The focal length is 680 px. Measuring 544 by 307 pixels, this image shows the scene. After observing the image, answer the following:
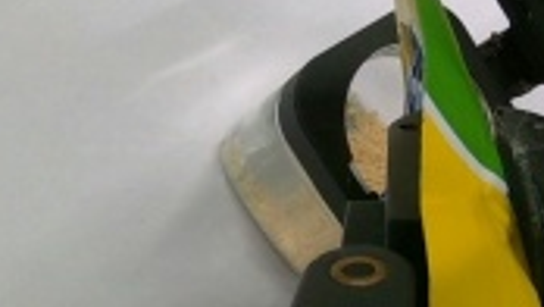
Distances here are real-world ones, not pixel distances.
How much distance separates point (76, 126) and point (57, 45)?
0.030 m

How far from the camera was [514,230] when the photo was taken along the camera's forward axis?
3.39 inches

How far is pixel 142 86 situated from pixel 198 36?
0.102 feet

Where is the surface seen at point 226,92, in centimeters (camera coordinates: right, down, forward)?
(-1.7, -2.4, 27.9)

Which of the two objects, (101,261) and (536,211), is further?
(101,261)

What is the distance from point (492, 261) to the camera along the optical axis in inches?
3.18

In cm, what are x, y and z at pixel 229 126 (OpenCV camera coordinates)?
(-1.5, -1.0, 27.7)

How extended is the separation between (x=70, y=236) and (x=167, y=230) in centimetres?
3.2

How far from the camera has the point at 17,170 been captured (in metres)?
0.248

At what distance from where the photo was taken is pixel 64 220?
0.250 metres

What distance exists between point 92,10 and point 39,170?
62mm

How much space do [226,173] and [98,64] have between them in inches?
2.40

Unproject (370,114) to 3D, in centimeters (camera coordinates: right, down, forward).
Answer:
(3.2, -1.2, 21.3)

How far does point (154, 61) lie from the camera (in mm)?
272

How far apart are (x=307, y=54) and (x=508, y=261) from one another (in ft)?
0.726

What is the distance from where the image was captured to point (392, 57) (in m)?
0.221

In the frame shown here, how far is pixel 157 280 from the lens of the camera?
0.839ft

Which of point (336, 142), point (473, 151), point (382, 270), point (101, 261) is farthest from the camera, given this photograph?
point (101, 261)

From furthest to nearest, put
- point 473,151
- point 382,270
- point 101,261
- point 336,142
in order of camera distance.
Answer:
1. point 101,261
2. point 336,142
3. point 473,151
4. point 382,270

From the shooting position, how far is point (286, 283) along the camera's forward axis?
271 mm

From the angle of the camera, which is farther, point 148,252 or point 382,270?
point 148,252

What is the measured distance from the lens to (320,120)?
0.200 metres
